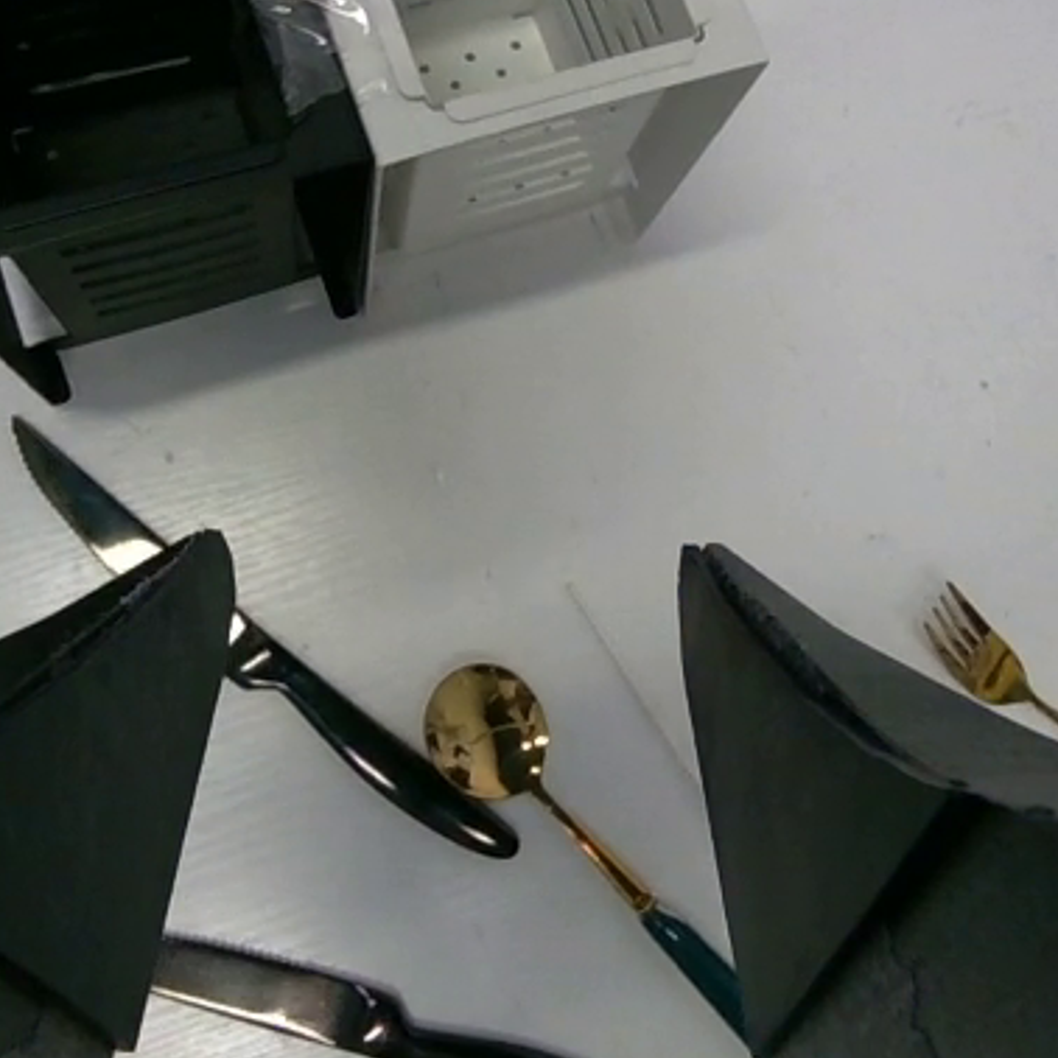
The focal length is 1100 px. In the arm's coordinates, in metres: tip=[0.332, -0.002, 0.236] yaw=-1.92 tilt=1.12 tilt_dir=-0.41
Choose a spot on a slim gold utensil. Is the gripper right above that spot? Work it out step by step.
Slim gold utensil: pixel (981, 661)
Going straight down, the gripper lands at: (387, 641)
Gap right in the picture ≈ 0.216 m
Gap up in the picture ≈ -0.003 m
Picture right, in the arm's axes = (cos(yaw), sin(yaw)) = (cos(-1.92), sin(-1.92)) = (-0.342, -0.940)
Picture up, in the arm's axes = (-sin(yaw), cos(yaw)) = (0.940, -0.342)
Move = gap right · picture right + gap up · picture up = 0.216 · (-0.342, -0.940) + (-0.003) · (0.940, -0.342) = (-0.077, -0.202) m
Target = tip + move = (0.332, -0.002) + (-0.077, -0.202) = (0.255, -0.204) m
Distance to move = √((-0.077)² + (-0.202)²) = 0.216 m
Lined up (within 0.02 m)? 0.216 ≥ 0.02, so no
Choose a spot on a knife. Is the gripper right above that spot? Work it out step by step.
Knife: pixel (116, 535)
Going straight down, the gripper lands at: (387, 641)
Gap right in the picture ≈ -0.090 m
Gap up in the picture ≈ 0.032 m
Picture right, in the arm's axes = (cos(yaw), sin(yaw)) = (cos(-1.92), sin(-1.92)) = (-0.342, -0.940)
Picture up, in the arm's axes = (-sin(yaw), cos(yaw)) = (0.940, -0.342)
Move = gap right · picture right + gap up · picture up = -0.090 · (-0.342, -0.940) + 0.032 · (0.940, -0.342) = (0.061, 0.074) m
Target = tip + move = (0.332, -0.002) + (0.061, 0.074) = (0.393, 0.072) m
Distance to move = √(0.061² + 0.074²) = 0.096 m
Lined up (within 0.02 m)? 0.096 ≥ 0.02, so no
